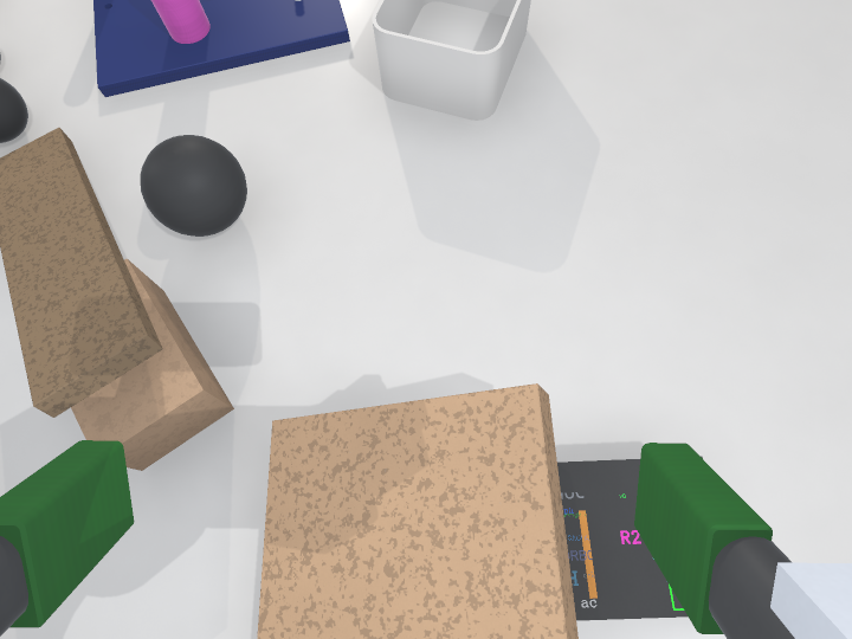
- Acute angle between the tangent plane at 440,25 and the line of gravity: 90 deg
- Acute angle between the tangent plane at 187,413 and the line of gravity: 0 deg
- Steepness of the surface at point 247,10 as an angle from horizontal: 0 deg
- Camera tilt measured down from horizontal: 68 deg
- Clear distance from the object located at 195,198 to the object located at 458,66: 11.1 centimetres
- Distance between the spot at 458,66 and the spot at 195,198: 16.9 centimetres
